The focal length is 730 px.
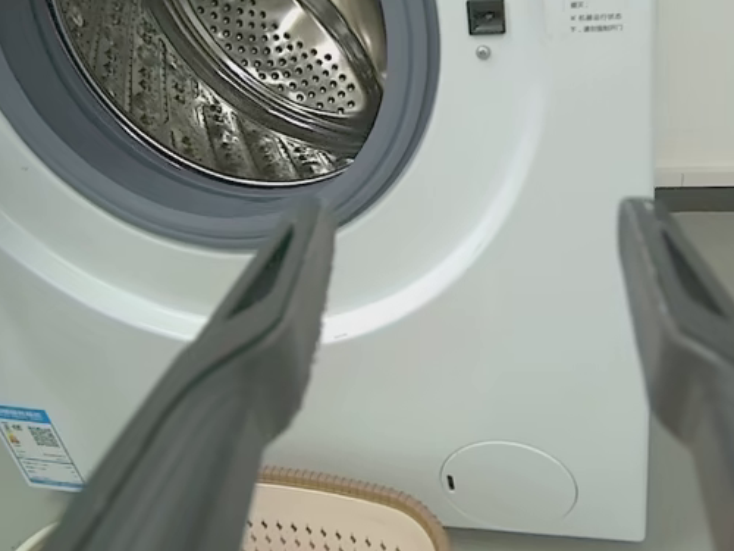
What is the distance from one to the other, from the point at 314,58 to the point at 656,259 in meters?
0.807

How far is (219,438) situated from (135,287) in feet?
1.874

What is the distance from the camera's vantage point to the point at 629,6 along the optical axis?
36.6 cm

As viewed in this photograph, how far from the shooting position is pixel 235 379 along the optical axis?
83 millimetres

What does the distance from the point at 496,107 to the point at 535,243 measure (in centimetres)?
9.5

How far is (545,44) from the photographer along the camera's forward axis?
39.5 centimetres

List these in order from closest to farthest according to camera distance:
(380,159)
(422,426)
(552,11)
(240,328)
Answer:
(240,328)
(552,11)
(380,159)
(422,426)

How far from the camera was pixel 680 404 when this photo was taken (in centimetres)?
8.4

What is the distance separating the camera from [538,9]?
1.285ft

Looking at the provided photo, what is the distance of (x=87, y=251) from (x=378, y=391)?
0.260 metres

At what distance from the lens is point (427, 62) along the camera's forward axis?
440 mm

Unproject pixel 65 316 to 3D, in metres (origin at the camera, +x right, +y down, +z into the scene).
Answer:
(-0.248, 0.030, 0.642)

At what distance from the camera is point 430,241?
1.690 ft

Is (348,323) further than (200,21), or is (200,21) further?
(200,21)

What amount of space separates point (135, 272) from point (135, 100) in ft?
0.531

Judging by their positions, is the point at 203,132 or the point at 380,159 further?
the point at 203,132

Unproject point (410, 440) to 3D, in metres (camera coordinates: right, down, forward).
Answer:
(0.036, 0.133, 0.619)

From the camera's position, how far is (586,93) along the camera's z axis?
40.2 cm

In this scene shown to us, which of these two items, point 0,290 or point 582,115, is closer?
point 582,115

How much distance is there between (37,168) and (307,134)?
33.2 cm

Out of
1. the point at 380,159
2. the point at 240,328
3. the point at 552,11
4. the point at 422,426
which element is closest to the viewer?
the point at 240,328

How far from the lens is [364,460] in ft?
2.130

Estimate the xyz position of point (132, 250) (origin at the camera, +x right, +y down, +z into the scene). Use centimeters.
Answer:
(-18.4, -2.3, 60.2)
